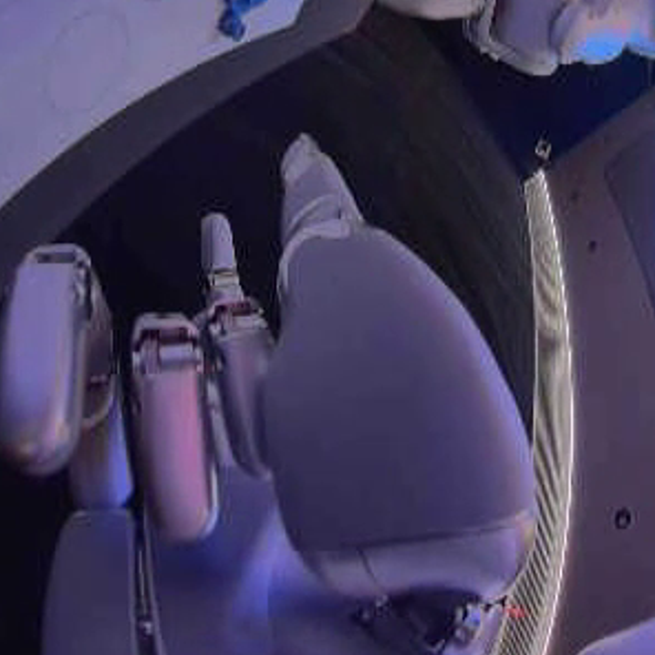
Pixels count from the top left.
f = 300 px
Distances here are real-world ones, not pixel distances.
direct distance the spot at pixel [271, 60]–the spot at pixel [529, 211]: 2.7 meters
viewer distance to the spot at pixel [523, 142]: 2.4 meters
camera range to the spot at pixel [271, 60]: 0.4 meters
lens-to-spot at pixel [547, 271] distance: 1.9 meters
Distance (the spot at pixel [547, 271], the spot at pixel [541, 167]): 1.2 meters
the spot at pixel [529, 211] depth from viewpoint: 2.3 meters
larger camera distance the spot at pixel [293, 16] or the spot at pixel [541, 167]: the spot at pixel [541, 167]
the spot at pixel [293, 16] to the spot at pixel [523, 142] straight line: 3.1 meters
